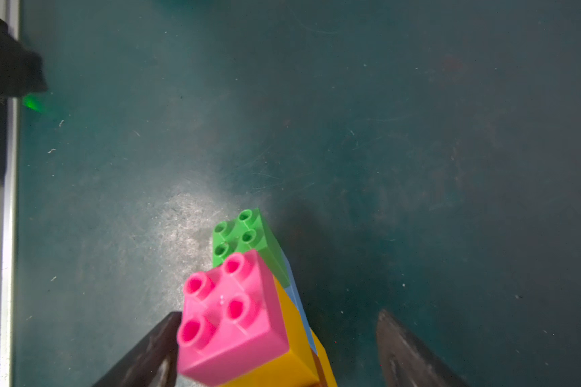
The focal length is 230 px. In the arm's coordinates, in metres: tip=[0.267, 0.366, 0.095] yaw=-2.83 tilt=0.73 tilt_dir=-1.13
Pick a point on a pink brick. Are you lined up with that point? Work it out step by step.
Pink brick: pixel (231, 336)
Spot straight below the gripper: (286, 297)
Error right in the picture: about -0.011 m
Error up in the picture: about 0.004 m
Picture right, in the arm's axes = (cos(yaw), sin(yaw)) = (cos(-2.83), sin(-2.83)) = (-0.952, -0.307)
Picture up, in the arm's axes = (-sin(yaw), cos(yaw)) = (0.307, -0.952)
Move = error right * picture right + error up * picture up = -0.011 * (-0.952, -0.307) + 0.004 * (0.307, -0.952) = (0.012, 0.000) m
Goal = tip + move = (0.267, 0.366) + (0.012, 0.000) = (0.279, 0.366) m
Length of the move = sqrt(0.012^2 + 0.000^2) = 0.012 m
Lined up (within 0.02 m)? 0.012 < 0.02, so yes
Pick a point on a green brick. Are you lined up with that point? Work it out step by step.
Green brick: pixel (240, 235)
Spot straight below the gripper: (286, 297)
Error right in the picture: about -0.022 m
Error up in the picture: about 0.039 m
Picture right, in the arm's axes = (cos(yaw), sin(yaw)) = (cos(-2.83), sin(-2.83)) = (-0.952, -0.307)
Picture up, in the arm's axes = (-sin(yaw), cos(yaw)) = (0.307, -0.952)
Move = error right * picture right + error up * picture up = -0.022 * (-0.952, -0.307) + 0.039 * (0.307, -0.952) = (0.033, -0.030) m
Goal = tip + move = (0.267, 0.366) + (0.033, -0.030) = (0.300, 0.336) m
Length of the move = sqrt(0.033^2 + (-0.030)^2) = 0.045 m
Lined up (within 0.02 m)? 0.045 >= 0.02, so no
